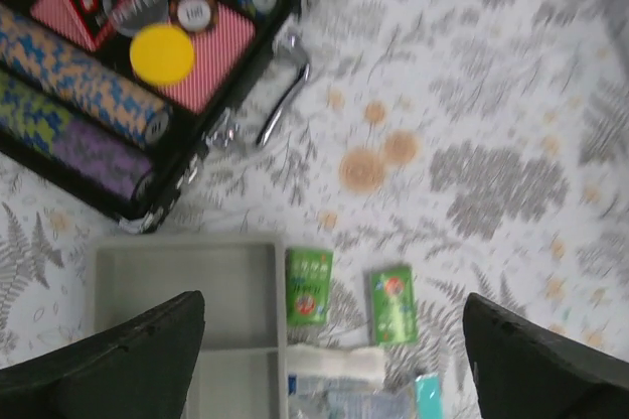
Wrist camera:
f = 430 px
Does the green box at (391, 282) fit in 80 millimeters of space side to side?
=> yes
